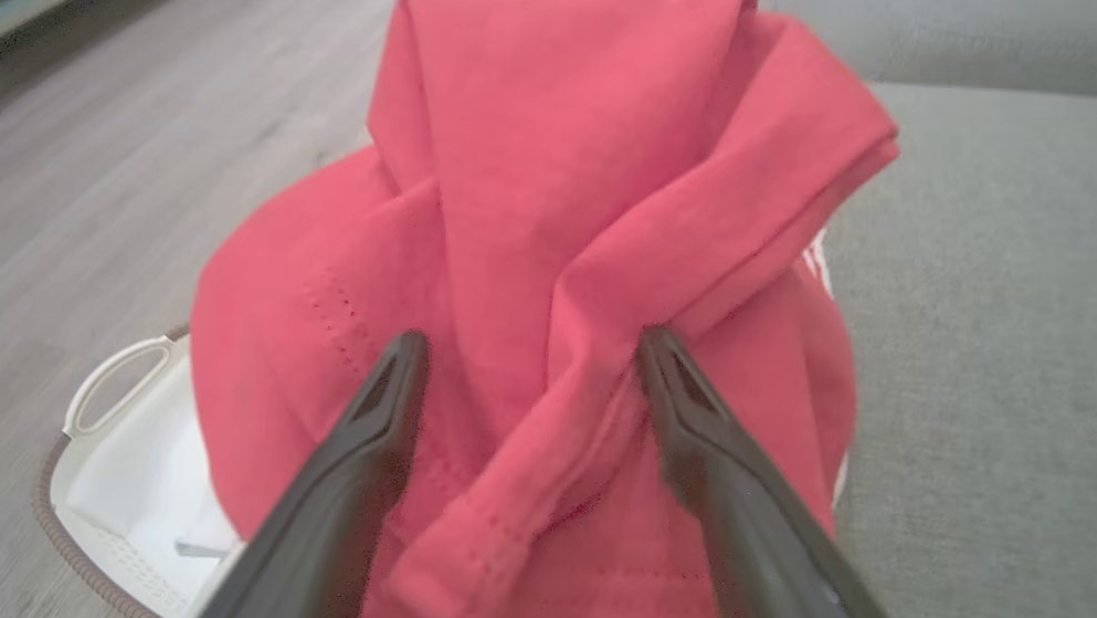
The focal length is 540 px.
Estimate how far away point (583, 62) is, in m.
0.106
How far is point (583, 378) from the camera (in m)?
0.088
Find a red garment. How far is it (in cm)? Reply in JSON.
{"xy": [626, 132], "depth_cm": 10.0}
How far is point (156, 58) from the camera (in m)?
1.361
